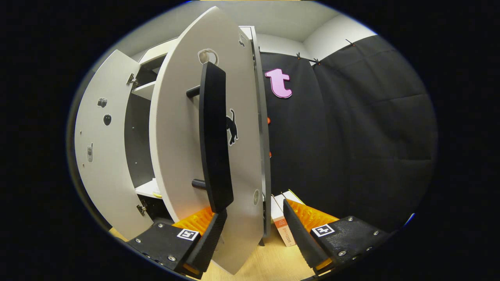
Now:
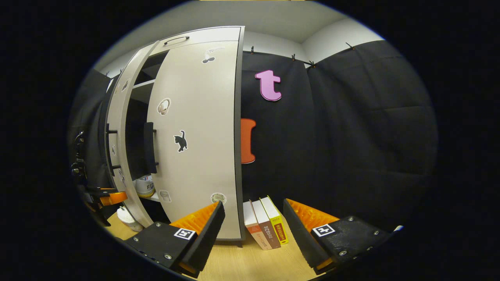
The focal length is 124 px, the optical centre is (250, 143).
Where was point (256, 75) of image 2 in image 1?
[266, 74]
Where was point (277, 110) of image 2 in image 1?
[289, 106]
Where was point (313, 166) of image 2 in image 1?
[327, 161]
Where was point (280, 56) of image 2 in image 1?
[285, 54]
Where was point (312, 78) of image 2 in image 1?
[319, 74]
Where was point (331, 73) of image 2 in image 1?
[336, 69]
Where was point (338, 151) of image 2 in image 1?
[351, 144]
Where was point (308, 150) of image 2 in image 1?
[322, 145]
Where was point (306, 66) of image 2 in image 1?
[311, 64]
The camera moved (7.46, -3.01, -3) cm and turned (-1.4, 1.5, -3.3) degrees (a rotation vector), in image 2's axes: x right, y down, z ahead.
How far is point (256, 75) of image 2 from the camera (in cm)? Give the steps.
In image 1: (266, 74)
Lens distortion: too large to triangulate
Depth ≈ 74.2 cm
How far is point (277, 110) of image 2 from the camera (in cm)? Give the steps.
In image 1: (289, 106)
Lens distortion: too large to triangulate
Depth ≈ 77.9 cm
